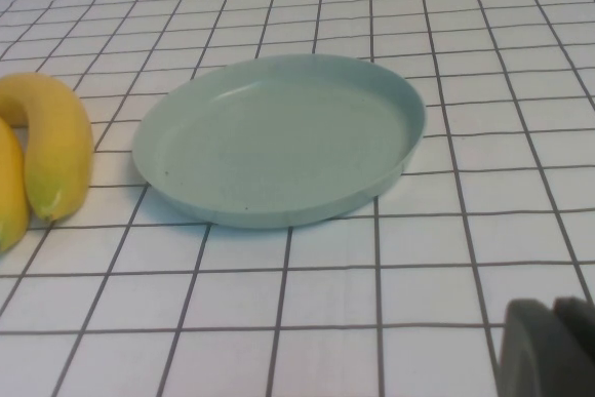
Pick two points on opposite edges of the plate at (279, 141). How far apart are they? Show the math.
Physical span ≈ 18.4 cm
Edge pixels: (133, 158), (424, 124)
Apparent span = √((424 - 133)² + (158 - 124)²) = 293 px
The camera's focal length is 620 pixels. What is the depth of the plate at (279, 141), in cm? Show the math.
Distance from the camera = focal length · physical span / apparent span = 620 · 18.4 / 293 = 38.9 cm
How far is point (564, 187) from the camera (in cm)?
36.3
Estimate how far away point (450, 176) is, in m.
0.38
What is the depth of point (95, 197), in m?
0.39
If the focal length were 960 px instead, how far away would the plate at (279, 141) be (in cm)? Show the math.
Distance from the camera = focal length · physical span / apparent span = 960 · 18.4 / 293 = 60.3 cm
